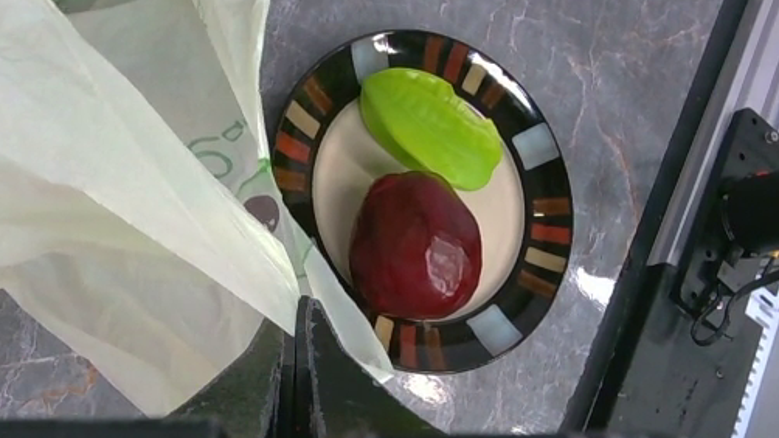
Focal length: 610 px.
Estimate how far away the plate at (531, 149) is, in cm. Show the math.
Actual span: about 22.3 cm
Edges: (337, 48), (531, 331)
Apparent span = sqrt((531 - 337)^2 + (331 - 48)^2) = 343 px
Distance = focal length * actual span / apparent span = 610 * 22.3 / 343 = 39.7 cm
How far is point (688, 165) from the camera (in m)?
0.512
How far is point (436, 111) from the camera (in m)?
0.367
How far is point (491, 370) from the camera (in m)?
0.417
